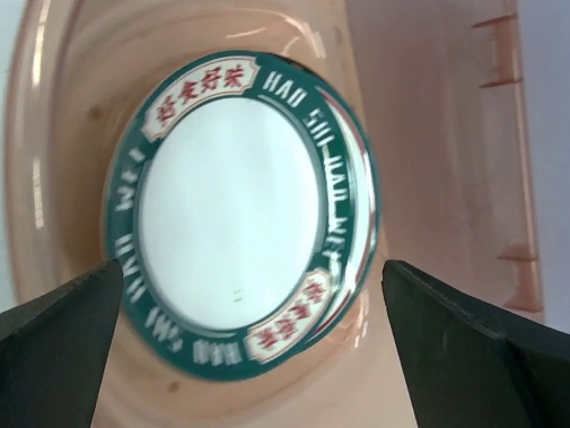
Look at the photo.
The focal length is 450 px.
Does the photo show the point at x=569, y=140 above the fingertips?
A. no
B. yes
B.

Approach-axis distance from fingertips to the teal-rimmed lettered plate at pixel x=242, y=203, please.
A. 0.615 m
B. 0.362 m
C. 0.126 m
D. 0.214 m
C.

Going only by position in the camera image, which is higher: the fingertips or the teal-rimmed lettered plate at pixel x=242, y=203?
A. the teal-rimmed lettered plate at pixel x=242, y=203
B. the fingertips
A.

